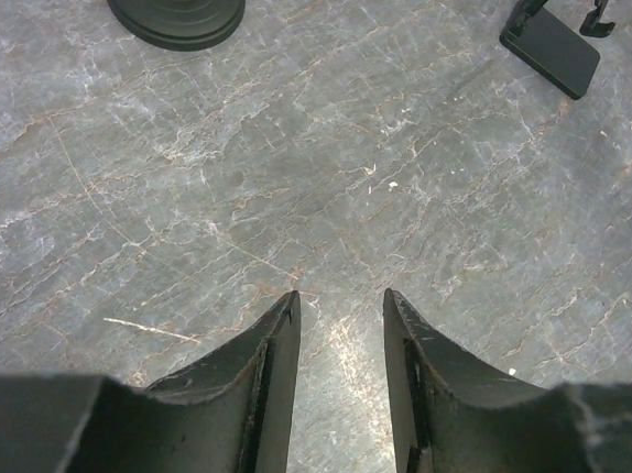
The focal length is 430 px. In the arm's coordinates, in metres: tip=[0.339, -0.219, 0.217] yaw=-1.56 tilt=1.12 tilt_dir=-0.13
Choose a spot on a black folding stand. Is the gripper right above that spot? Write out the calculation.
Black folding stand: at (534, 34)
Where the gripper would land: (276, 326)
Error right in the image ≈ 0.265 m
Error up in the image ≈ 0.308 m
Image right, in the arm's axes = (cos(yaw), sin(yaw)) = (cos(-1.56), sin(-1.56)) = (0.011, -1.000)
Image up, in the arm's axes = (-sin(yaw), cos(yaw)) = (1.000, 0.011)
Move = error right × image right + error up × image up = 0.265 × (0.011, -1.000) + 0.308 × (1.000, 0.011) = (0.311, -0.262) m
Target = tip + move = (0.339, -0.219) + (0.311, -0.262) = (0.650, -0.481) m
Length of the move = √(0.311² + (-0.262)²) = 0.407 m
Lined up (within 0.02 m)? 0.407 ≥ 0.02, so no
